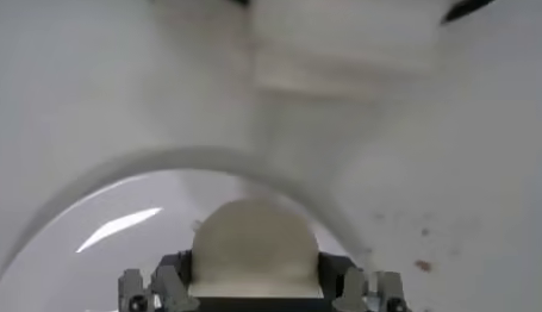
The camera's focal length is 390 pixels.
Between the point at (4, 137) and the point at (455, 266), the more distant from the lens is the point at (455, 266).
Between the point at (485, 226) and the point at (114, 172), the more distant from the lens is the point at (485, 226).
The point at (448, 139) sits 15.7in from the camera.
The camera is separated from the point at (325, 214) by 14.4in.
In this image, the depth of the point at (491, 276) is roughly 15.1in.
